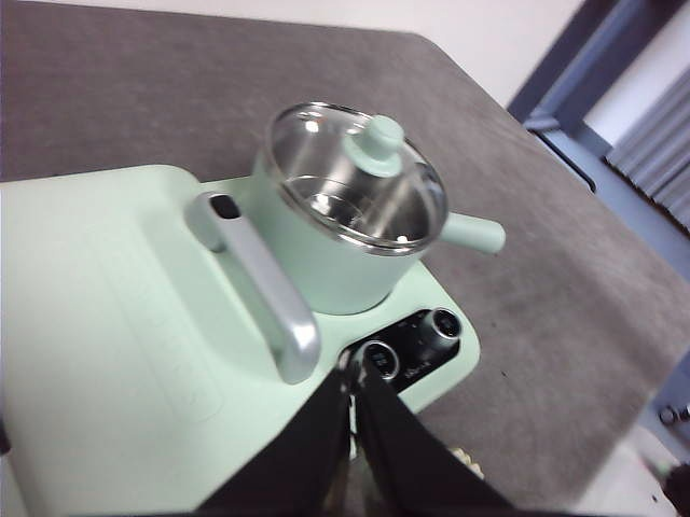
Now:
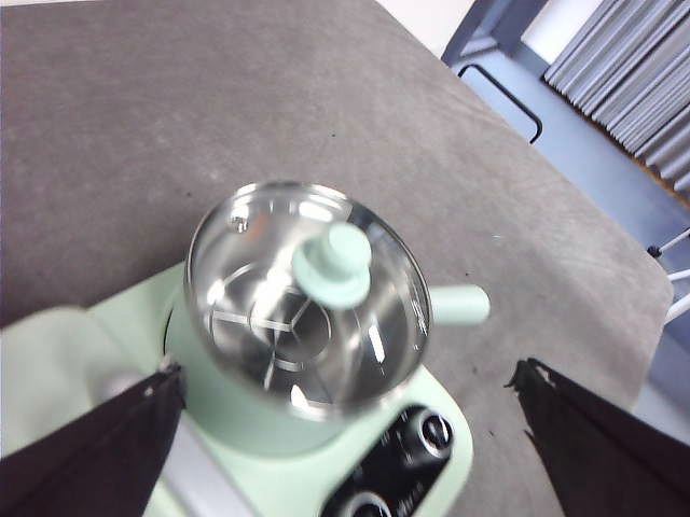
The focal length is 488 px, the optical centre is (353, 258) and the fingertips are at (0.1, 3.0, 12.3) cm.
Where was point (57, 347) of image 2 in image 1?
[164, 182]
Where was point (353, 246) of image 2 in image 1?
[391, 128]
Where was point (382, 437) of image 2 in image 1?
[398, 322]
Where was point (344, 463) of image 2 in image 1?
[366, 328]
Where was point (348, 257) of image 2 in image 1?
[387, 135]
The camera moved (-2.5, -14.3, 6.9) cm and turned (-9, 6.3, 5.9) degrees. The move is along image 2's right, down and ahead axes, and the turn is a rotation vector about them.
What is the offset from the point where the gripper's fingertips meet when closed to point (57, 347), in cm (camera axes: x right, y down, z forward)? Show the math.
In image 1: (164, 182)
Lens distortion: small
Corrected for the turn = (164, 182) rotated by (9, -6.3, -5.9) degrees = (79, 120)
Parallax in y = 120 − 347 = -227 px
Pixels from centre = 120 − 258 = -138 px
Depth = (focal length × move down − pixels from centre × move ahead) ÷ parallax = (488 × (-14.3) − (-138) × 6.9) ÷ (-227) = (-6978.4 − (-952.2)) ÷ (-227) = -6026.2 ÷ (-227) = 26.5 cm
Right of the camera = (x − centre x) × depth ÷ focal length = (57 − 353) × 26.5 ÷ 488 = -16.1 cm
Down from the camera = (y − centre y) × depth ÷ focal length = (347 − 258) × 26.5 ÷ 488 = 4.8 cm
From the fingertips = (right, down, depth) − fingertips = (-16.1, 4.8, 26.5) − (0.1, 3.0, 12.3) = (-16.2, 1.8, 14.2) cm
Between the fingers? no
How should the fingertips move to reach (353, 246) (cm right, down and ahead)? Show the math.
In image 1: (391, 128)
Lens distortion: small
Corrected for the turn = (391, 128) rotated by (9, -6.3, -5.9) degrees = (319, 41)
Parallax in y = 41 − 246 = -205 px
Pixels from centre = 41 − 258 = -217 px
Depth = (focal length × move down − pixels from centre × move ahead) ÷ parallax = (488 × (-14.3) − (-217) × 6.9) ÷ (-205) = (-6978.4 − (-1497.3)) ÷ (-205) = -5481.1 ÷ (-205) = 26.7 cm
Right of the camera = (x − centre x) × depth ÷ focal length = (353 − 353) × 26.7 ÷ 488 = 0.0 cm
Down from the camera = (y − centre y) × depth ÷ focal length = (246 − 258) × 26.7 ÷ 488 = -0.7 cm
From the fingertips = (right, down, depth) − fingertips = (0.0, -0.7, 26.7) − (0.1, 3.0, 12.3) = (-0.1, -3.7, 14.4) cm
Between the fingers? no
